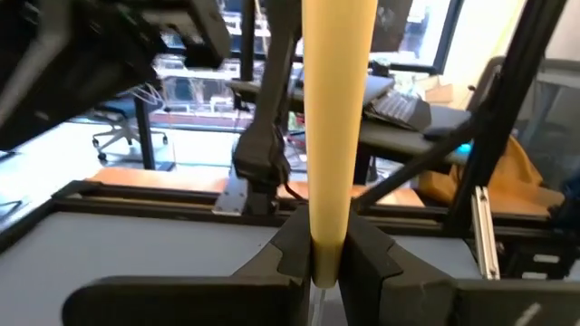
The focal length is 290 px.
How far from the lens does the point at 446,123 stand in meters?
0.98

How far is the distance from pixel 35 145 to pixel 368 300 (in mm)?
3562

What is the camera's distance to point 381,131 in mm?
906

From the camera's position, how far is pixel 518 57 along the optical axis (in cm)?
42.0

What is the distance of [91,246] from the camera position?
0.45 meters

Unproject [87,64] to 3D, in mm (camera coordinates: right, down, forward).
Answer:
(-105, -52, 148)

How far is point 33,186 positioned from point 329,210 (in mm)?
2766

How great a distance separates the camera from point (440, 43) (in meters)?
3.17

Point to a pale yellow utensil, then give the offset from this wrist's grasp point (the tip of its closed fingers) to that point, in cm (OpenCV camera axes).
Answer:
[337,119], offset (-0.1, -2.8, -5.3)

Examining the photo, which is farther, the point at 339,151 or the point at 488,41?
the point at 488,41

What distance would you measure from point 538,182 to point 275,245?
53.62 inches

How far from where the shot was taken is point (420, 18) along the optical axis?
312.8 centimetres

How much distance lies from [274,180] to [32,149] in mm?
3135

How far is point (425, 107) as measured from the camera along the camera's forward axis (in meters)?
1.14

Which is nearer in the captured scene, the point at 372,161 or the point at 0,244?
the point at 0,244

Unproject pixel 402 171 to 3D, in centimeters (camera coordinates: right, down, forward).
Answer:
(19.1, 1.0, 50.8)

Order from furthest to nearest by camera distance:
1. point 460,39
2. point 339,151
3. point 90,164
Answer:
point 460,39, point 90,164, point 339,151

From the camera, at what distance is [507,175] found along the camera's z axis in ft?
3.76
